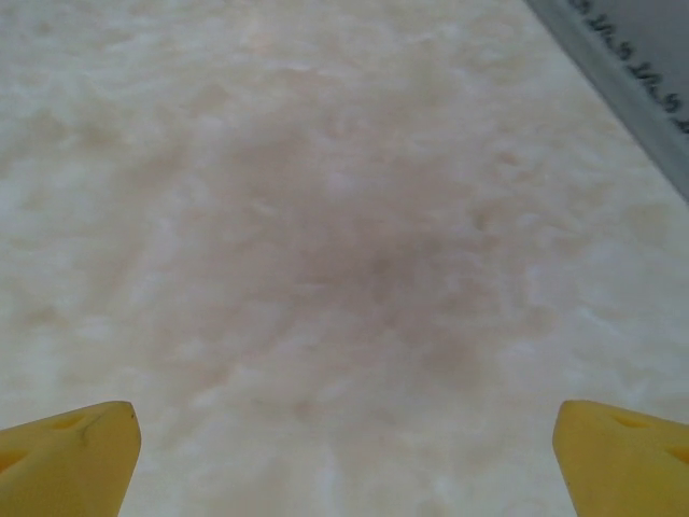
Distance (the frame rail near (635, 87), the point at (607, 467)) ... 34.9 centimeters
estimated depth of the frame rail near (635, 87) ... 32.3 centimeters
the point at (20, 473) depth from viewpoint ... 6.3 centimeters
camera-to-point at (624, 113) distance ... 29.5 centimeters
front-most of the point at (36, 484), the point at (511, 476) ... The point at (36, 484)
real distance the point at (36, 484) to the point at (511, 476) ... 19.9 centimeters
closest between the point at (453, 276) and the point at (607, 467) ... The point at (607, 467)
